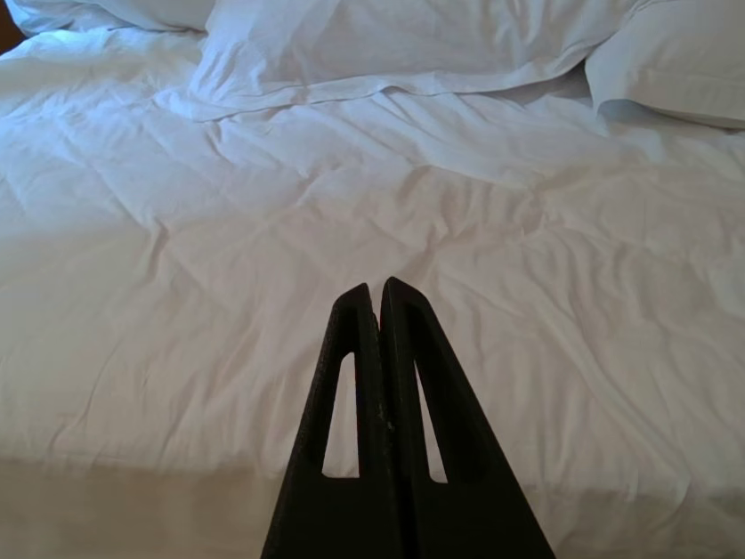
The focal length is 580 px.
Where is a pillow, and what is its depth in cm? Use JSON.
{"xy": [327, 49], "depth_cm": 93.2}
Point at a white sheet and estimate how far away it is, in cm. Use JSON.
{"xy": [50, 287], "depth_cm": 62.1}
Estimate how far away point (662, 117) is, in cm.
85.9
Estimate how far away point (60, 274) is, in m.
0.64
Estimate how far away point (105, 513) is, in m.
0.55
